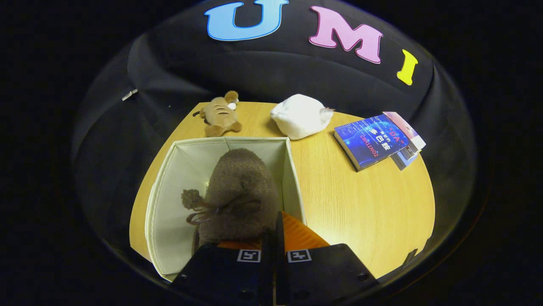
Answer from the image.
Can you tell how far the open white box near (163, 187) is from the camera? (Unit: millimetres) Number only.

155

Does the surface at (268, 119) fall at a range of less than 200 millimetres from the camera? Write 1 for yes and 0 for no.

0

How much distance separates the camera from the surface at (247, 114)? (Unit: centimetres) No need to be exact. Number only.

51

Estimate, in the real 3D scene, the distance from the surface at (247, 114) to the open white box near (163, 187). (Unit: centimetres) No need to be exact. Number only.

43

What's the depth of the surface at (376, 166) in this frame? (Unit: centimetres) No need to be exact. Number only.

37

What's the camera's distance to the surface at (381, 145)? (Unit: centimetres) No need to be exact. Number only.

35

